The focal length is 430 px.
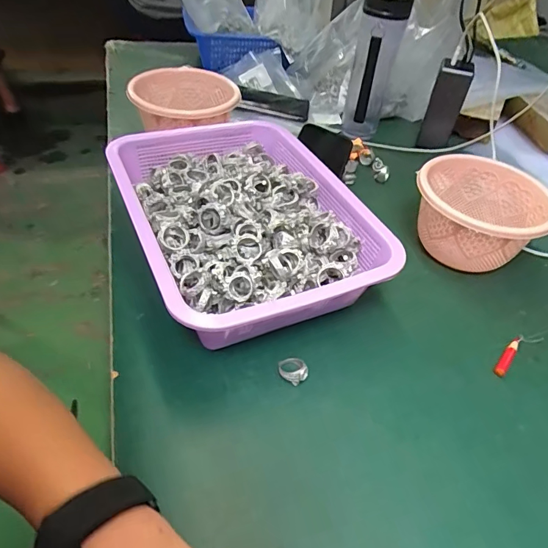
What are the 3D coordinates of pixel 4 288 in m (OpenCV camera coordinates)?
(-0.852, 0.047, 1.345)

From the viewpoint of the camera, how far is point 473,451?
0.343 m

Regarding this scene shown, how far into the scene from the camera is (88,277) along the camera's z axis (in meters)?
1.482

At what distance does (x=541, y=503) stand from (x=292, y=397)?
0.663 feet

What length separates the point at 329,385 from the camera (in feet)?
1.247

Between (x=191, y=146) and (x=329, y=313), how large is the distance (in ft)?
0.899

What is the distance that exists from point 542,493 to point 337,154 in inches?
24.50

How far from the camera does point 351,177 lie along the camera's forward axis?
62.6cm

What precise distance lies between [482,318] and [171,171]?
37.8 centimetres

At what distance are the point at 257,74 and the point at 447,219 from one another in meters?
0.507

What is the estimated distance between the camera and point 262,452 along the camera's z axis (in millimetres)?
333

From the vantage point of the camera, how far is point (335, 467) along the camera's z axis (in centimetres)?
32.8

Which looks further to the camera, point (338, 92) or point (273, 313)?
point (338, 92)

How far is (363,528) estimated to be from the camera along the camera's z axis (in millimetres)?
301

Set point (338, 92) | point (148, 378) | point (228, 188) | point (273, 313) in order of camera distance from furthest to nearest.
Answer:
point (338, 92) > point (228, 188) > point (148, 378) > point (273, 313)

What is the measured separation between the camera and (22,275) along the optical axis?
4.521 feet

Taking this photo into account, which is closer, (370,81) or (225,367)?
(225,367)

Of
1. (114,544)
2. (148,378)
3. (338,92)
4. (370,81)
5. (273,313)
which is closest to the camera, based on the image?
(114,544)

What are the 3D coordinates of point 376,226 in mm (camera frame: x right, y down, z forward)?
(101, -47, 416)

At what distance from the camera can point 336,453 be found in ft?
1.102

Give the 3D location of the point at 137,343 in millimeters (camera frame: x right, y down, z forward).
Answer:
(-126, 64, 392)

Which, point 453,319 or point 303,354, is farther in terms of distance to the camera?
point 453,319

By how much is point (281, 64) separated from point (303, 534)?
762 millimetres
